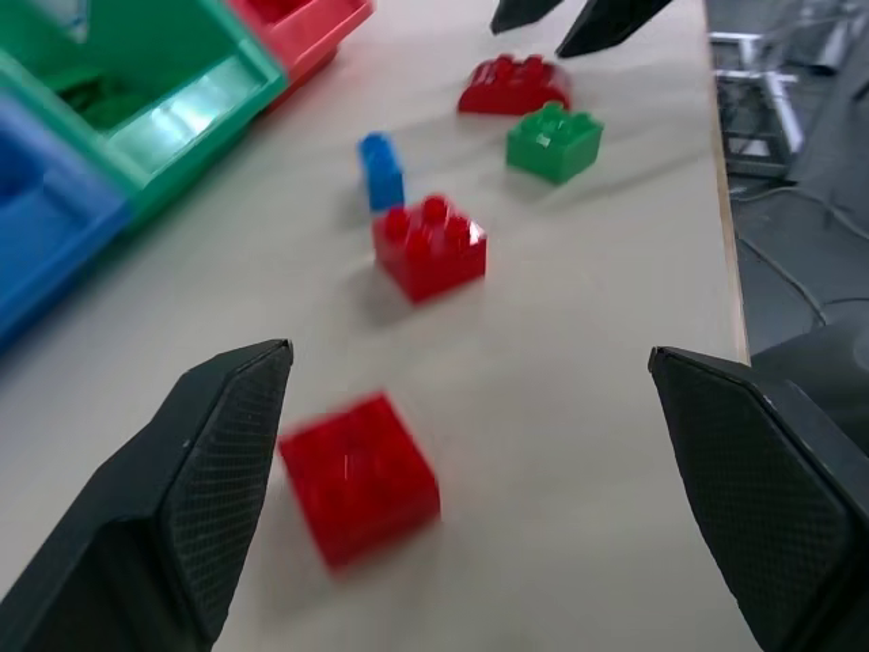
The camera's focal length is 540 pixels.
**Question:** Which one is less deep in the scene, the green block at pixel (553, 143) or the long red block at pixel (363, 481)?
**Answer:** The long red block is nearer.

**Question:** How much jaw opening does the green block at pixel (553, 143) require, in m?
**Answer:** Around 0.042 metres, I'd say.

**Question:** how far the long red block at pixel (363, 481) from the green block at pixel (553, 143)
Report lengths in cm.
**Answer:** Around 17.7 centimetres.

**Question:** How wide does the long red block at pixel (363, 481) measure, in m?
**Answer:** Probably around 0.030 metres.

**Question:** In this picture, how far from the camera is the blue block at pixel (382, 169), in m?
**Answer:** 0.229 metres or so.

